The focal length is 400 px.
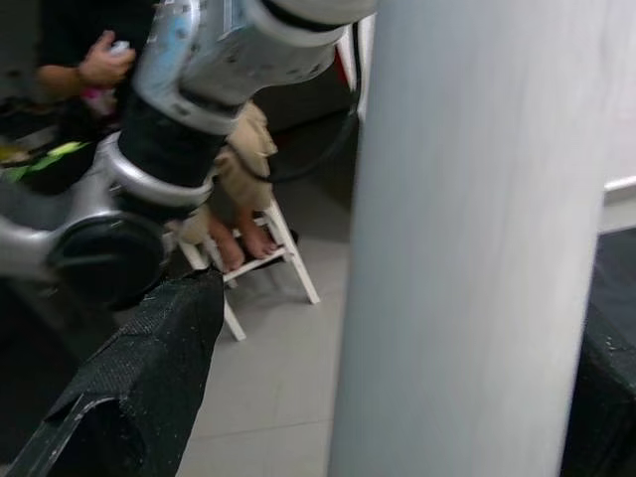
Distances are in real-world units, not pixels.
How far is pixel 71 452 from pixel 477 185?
66mm

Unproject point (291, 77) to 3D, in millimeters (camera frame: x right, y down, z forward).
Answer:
(-12, -74, 192)

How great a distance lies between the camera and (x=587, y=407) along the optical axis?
0.06m

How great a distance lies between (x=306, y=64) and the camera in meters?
0.18

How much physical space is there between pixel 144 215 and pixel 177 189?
0.076 feet

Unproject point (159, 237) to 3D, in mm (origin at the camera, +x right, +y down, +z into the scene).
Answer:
(-90, 3, 232)

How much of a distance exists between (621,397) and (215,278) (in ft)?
0.28

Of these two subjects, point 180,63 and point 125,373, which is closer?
point 125,373

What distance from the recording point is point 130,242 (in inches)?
8.71

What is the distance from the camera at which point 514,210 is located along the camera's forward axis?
0.05m

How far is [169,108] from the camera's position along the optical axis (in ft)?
0.67

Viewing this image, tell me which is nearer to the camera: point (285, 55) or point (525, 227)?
point (525, 227)

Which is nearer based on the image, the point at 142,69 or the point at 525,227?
the point at 525,227

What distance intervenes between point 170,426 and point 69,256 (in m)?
0.19

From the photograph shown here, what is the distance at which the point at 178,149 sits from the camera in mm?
217

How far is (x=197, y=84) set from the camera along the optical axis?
0.655ft

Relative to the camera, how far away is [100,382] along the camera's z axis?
62mm

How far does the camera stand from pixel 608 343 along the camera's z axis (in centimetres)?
6.7

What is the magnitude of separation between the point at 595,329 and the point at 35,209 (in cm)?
28.1

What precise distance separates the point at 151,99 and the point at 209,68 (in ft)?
0.12

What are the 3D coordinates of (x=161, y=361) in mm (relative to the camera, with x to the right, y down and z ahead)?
(-27, 22, 69)
